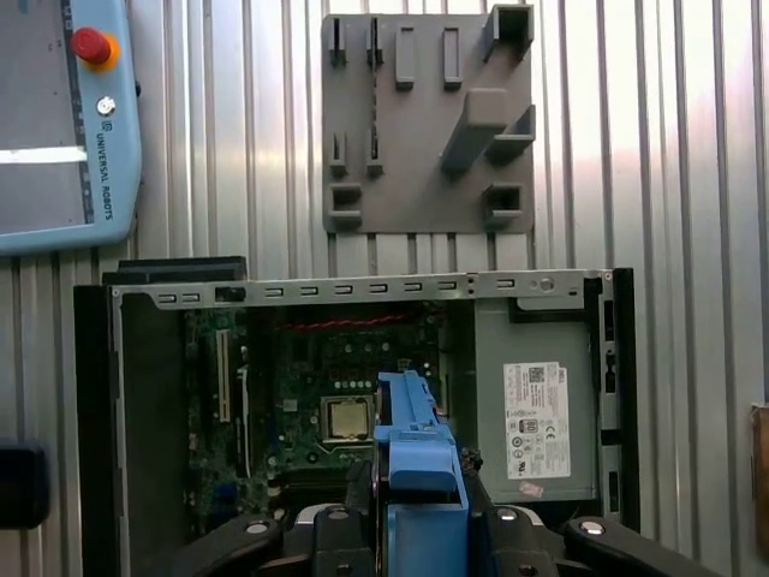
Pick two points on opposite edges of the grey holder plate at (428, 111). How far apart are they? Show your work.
Physical span: about 19.9 cm
Edge pixels: (324, 121), (534, 119)
Span in the image = sqrt((534 - 324)^2 + (121 - 119)^2) = 210 px
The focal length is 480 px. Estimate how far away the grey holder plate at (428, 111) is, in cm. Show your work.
Distance from the camera = focal length * physical span / span in the image = 480 * 19.9 / 210 = 45.5 cm
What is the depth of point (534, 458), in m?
0.32
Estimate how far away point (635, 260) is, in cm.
47.6
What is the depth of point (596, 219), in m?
0.47
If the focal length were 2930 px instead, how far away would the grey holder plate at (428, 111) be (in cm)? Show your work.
Distance from the camera = focal length * physical span / span in the image = 2930 * 19.9 / 210 = 277.7 cm
